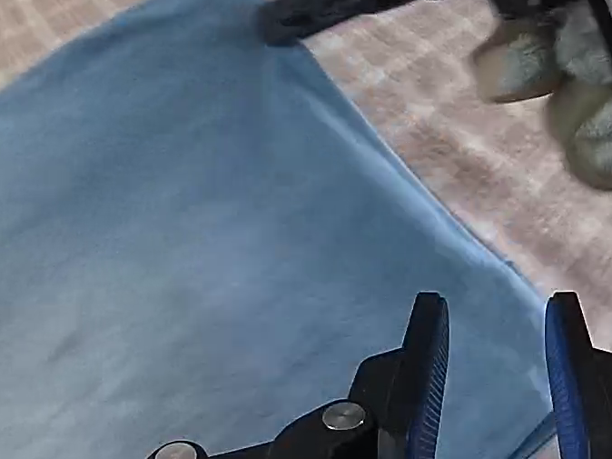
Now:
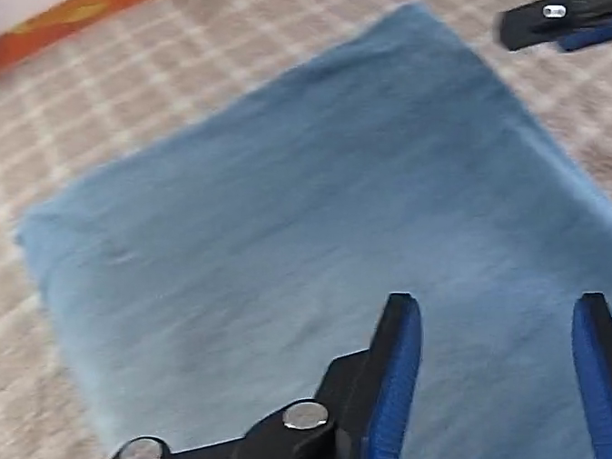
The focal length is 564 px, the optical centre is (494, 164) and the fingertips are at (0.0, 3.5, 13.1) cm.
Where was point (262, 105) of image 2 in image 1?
[40, 80]
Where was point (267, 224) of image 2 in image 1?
[34, 218]
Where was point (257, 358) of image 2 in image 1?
[14, 376]
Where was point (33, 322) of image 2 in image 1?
out of view
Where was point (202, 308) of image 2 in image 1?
out of view
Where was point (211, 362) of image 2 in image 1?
out of view
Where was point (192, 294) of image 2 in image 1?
out of view
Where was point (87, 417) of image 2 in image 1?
out of view
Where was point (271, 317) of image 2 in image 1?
[29, 328]
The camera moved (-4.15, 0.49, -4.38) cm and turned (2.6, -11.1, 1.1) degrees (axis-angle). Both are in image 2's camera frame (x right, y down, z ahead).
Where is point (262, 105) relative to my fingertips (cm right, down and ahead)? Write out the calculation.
Match in image 1: (40, 80)
Lens distortion: too large to triangulate
Estimated depth ≈ 28.1 cm
Right of the camera ≈ -12.3 cm
Down from the camera ≈ -3.1 cm
Offset = (right, down, depth) - fingertips = (-12.3, -3.1, 28.1) - (0.0, 3.5, 13.1) = (-12.3, -6.6, 15.0) cm
Would closing now pinch that exact spot? no
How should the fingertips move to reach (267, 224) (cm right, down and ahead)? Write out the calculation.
Match in image 1: (34, 218)
Lens distortion: too large to triangulate
Estimated depth ≈ 24.0 cm
Right of the camera ≈ -10.3 cm
Down from the camera ≈ 2.7 cm
Offset = (right, down, depth) - fingertips = (-10.3, 2.7, 24.0) - (0.0, 3.5, 13.1) = (-10.3, -0.8, 10.9) cm
Would closing now pinch that exact spot? no
